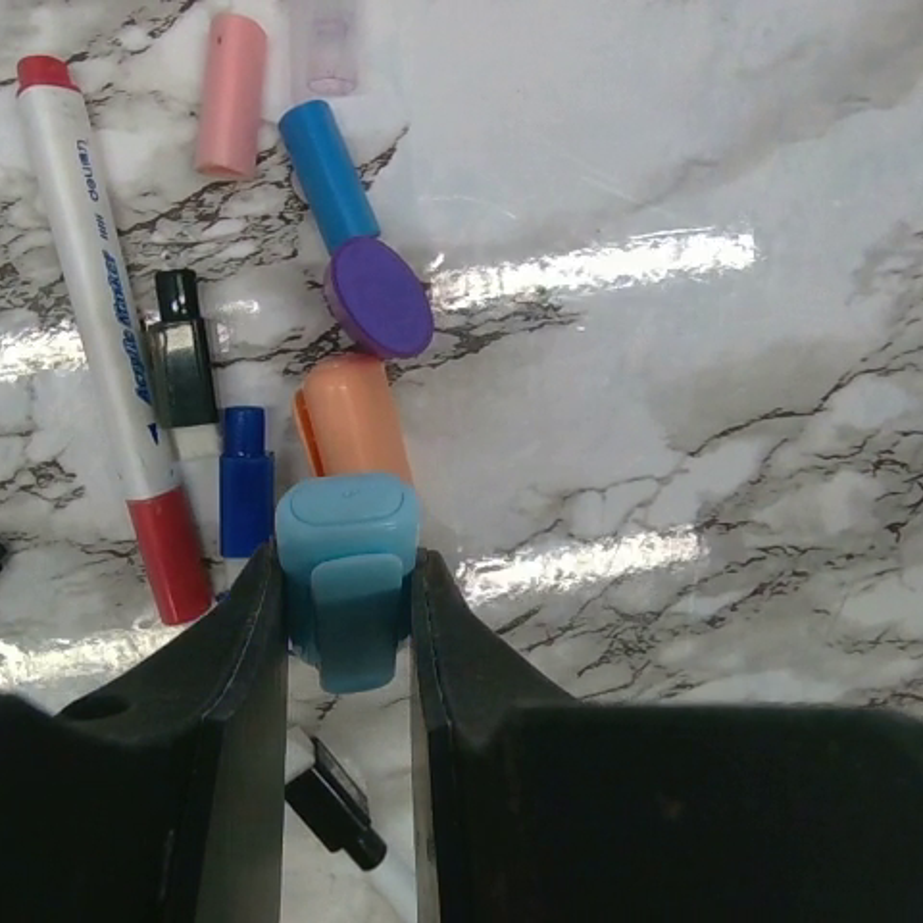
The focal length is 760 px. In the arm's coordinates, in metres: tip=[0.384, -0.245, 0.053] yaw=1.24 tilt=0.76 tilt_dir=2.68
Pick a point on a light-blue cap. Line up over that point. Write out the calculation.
Light-blue cap: at (347, 537)
Where the gripper would land: (357, 565)
Error right in the picture ~ -0.003 m
Error up in the picture ~ 0.011 m
Picture right, in the arm's axes = (cos(yaw), sin(yaw)) = (cos(1.24), sin(1.24)) = (0.325, 0.946)
Picture up, in the arm's axes = (-sin(yaw), cos(yaw)) = (-0.946, 0.325)
Move = error right * picture right + error up * picture up = -0.003 * (0.325, 0.946) + 0.011 * (-0.946, 0.325) = (-0.011, 0.001) m
Goal = tip + move = (0.384, -0.245) + (-0.011, 0.001) = (0.373, -0.244) m
Length of the move = sqrt((-0.011)**2 + 0.001**2) = 0.011 m
Lined up to begin with (within 0.02 m)? 0.011 < 0.02, so yes
